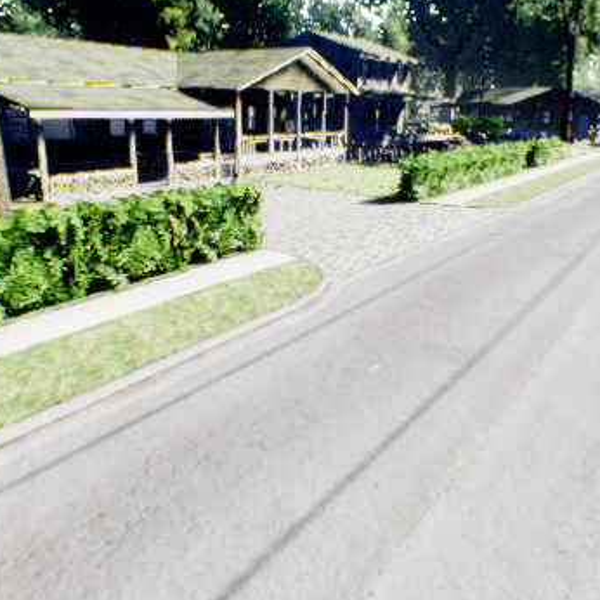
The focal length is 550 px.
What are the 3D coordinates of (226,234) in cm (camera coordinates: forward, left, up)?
(1357, 181, 165)

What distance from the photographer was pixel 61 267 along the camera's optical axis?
10491 millimetres

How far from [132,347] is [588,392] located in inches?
270

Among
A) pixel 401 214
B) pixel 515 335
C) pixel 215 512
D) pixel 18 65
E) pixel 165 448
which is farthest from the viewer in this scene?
pixel 18 65

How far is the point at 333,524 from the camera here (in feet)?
18.1

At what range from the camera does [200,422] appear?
281 inches

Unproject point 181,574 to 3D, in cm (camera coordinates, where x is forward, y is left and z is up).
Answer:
(494, 101, -231)

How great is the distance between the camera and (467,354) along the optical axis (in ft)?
29.9

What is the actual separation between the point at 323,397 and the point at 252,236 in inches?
305

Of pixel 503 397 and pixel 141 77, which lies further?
pixel 141 77

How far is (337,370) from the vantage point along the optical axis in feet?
28.0

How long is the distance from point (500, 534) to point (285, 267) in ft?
28.2

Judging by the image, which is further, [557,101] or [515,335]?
[557,101]

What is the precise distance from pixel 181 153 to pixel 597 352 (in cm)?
2530

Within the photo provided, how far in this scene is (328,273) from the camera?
1312cm

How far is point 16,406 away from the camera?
7204 millimetres

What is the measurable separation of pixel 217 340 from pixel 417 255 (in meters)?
7.34

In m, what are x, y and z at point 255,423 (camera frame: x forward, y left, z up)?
(7.12, 0.55, -1.52)

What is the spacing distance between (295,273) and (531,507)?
26.0 ft

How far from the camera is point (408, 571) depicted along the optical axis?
5010 millimetres

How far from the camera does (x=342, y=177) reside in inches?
1171

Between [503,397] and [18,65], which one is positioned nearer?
[503,397]

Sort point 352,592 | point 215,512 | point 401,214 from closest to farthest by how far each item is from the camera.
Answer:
1. point 352,592
2. point 215,512
3. point 401,214
